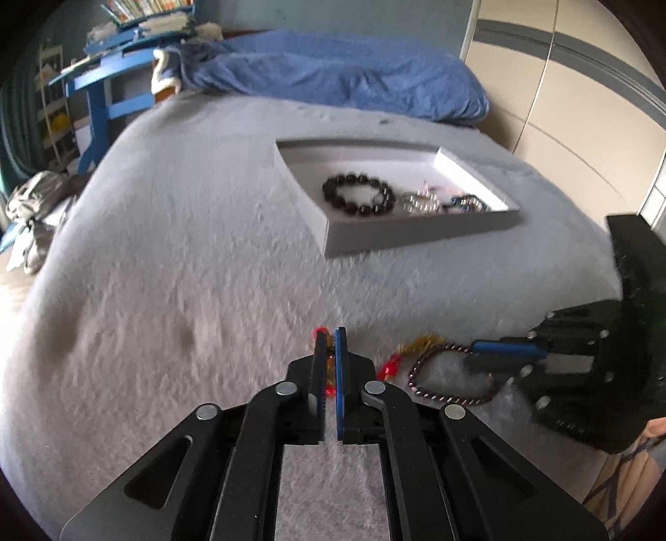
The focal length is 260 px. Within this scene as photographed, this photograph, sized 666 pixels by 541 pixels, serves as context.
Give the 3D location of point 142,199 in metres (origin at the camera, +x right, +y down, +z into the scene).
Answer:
(-0.210, -0.084, 0.217)

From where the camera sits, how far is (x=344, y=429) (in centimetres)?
6.5

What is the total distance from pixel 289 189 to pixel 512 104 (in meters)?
1.79

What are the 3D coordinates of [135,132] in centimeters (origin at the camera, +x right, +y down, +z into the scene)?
(-39.8, -28.7, 33.9)

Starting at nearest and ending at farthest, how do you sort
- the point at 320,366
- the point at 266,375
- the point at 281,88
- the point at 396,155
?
the point at 320,366
the point at 266,375
the point at 396,155
the point at 281,88

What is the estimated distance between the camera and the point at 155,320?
14.0 centimetres

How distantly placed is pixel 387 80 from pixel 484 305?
3.369 feet

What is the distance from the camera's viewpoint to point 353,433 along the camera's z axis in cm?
6.5

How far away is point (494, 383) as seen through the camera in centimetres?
14.5

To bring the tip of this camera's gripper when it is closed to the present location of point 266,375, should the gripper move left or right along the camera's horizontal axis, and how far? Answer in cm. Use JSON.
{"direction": "left", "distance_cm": 3.7}

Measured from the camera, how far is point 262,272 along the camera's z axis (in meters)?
0.19

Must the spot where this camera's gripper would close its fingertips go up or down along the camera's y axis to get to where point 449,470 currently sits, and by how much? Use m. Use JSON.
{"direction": "down", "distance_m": 0.017}

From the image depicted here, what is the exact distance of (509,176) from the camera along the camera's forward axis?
518mm

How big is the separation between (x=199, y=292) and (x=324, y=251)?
0.10 meters

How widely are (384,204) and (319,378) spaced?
21.4cm

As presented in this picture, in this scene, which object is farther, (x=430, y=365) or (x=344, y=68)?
(x=344, y=68)

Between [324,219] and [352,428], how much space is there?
0.14 m

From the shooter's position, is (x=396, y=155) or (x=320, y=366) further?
(x=396, y=155)

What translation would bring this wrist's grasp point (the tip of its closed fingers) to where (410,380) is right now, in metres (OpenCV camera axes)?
(0.048, 0.030, 0.013)

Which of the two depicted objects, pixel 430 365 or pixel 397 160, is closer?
pixel 430 365

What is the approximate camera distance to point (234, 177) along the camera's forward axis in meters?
0.28

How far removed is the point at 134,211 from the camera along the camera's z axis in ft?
0.66

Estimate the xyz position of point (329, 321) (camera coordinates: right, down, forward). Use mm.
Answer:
(-2, 30, 167)

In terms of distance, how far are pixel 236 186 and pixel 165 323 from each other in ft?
0.59

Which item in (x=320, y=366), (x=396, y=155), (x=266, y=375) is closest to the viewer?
(x=320, y=366)

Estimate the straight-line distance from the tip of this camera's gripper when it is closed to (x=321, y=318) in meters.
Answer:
0.04

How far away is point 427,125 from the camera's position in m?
0.75
